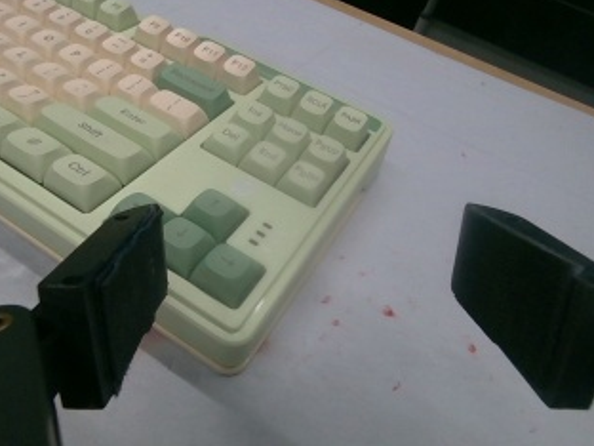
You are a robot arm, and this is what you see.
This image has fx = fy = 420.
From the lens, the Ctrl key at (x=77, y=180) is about 0.15 metres away.
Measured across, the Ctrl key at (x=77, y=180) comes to 0.02 metres.
